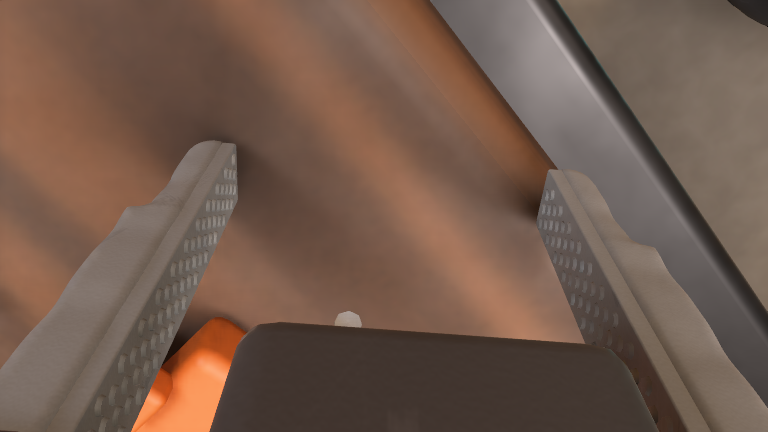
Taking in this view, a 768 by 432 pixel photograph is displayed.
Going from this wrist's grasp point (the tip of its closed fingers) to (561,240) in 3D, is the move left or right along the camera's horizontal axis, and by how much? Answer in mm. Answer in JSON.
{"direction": "right", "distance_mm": 39}

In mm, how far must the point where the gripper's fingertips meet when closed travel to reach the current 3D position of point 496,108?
36

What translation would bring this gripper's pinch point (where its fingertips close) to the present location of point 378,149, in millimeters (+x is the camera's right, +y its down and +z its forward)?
(-3, -9, -4)

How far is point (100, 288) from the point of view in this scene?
104mm

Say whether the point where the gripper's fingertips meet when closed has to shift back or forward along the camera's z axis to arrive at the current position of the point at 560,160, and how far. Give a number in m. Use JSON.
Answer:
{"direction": "forward", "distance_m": 0.049}

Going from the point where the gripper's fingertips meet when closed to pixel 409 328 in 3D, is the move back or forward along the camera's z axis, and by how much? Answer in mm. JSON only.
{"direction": "forward", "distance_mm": 24}

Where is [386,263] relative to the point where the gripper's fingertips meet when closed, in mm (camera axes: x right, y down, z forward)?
(-1, 22, 13)

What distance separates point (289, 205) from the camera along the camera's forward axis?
0.17 m

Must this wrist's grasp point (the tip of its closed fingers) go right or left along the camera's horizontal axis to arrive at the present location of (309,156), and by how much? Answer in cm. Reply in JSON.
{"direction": "left", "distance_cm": 2.1}

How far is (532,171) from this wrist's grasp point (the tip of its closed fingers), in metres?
0.04

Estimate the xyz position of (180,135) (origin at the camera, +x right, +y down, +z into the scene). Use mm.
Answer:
(-53, -21, 165)

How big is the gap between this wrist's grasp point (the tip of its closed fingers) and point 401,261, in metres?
0.03

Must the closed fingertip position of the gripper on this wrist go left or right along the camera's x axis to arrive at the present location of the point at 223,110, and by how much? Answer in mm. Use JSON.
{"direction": "left", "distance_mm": 43}

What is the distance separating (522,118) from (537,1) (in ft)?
0.12

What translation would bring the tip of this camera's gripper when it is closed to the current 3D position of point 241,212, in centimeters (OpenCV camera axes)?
(-4.1, 0.7, 0.7)

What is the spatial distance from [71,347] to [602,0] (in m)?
0.97

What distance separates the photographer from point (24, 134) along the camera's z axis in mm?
167

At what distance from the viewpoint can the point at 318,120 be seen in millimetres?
162

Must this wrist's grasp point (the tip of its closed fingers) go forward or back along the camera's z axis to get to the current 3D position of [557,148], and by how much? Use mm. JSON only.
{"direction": "forward", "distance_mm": 47}

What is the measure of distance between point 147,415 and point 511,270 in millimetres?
109
